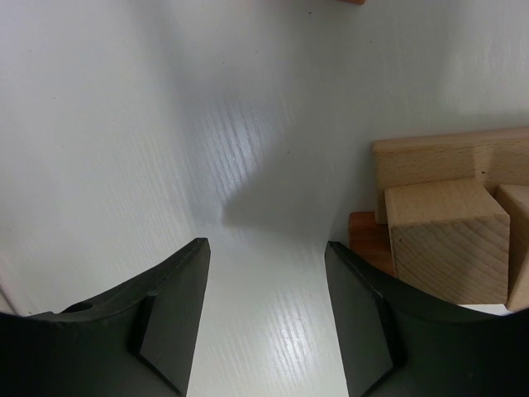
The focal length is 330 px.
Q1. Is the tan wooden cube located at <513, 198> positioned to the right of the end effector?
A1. yes

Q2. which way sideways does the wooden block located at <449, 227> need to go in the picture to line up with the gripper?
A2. left

